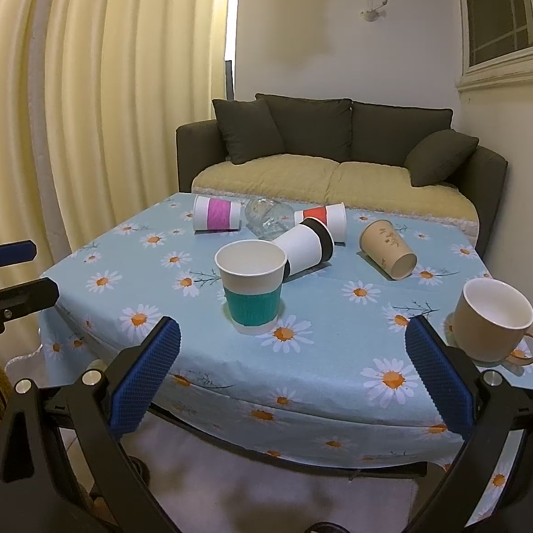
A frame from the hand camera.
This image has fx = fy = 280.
[request] What depth direction, closer to the camera or farther from it, takes the brown cup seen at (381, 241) to the beige mug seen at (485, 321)? Answer in JSON.
[reply] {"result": "closer"}
[request] In terms of the image's left and right, which way does the beige mug go to reach the brown cup? Answer in JSON.
[reply] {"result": "left"}
[request] The beige mug is the goal: which vertical direction on screen gets the brown cup there? Answer in JSON.
[reply] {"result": "down"}
